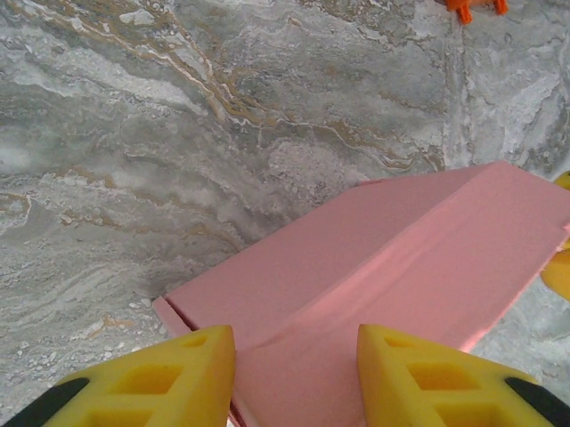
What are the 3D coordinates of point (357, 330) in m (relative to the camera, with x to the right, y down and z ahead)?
(0.020, 0.034, 0.102)

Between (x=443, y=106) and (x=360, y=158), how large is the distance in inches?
4.26

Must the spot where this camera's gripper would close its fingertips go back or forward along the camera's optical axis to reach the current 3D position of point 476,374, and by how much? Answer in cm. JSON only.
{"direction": "back", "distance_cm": 2.9}

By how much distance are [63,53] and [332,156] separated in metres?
0.160

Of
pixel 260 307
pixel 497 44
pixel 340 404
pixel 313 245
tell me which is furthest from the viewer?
pixel 497 44

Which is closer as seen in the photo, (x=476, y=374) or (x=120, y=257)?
(x=476, y=374)

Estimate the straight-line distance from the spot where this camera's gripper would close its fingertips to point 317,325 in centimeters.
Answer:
1.2

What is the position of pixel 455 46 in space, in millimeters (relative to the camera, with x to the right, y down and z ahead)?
(148, -150, 309)

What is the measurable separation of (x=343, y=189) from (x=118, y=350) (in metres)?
0.165

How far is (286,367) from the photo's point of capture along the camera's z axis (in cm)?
9.4

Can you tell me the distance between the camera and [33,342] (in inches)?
6.09

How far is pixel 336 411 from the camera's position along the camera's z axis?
0.086 metres

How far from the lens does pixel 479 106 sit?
324mm

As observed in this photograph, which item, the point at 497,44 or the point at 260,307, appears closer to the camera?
the point at 260,307

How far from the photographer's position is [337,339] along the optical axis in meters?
0.100

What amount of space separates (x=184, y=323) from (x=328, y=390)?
73 millimetres

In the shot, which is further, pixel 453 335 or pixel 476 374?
pixel 453 335

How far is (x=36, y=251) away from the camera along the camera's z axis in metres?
0.156

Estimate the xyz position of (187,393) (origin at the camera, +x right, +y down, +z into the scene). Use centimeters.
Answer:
(-1.7, 3.1, 5.9)

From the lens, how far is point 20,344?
0.152 meters

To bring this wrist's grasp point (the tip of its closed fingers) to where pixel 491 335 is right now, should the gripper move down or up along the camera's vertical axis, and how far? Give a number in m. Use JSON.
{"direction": "down", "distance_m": 0.079}

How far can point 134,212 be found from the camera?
17.7cm

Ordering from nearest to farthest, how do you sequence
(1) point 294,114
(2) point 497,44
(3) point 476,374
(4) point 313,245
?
(3) point 476,374 → (4) point 313,245 → (1) point 294,114 → (2) point 497,44

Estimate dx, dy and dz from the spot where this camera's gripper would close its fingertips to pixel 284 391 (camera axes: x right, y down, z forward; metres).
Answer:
(-0.003, 0.011, -0.004)

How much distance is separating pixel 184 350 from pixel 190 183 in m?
0.129

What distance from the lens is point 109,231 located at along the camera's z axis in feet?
0.561

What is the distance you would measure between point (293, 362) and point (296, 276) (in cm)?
4.2
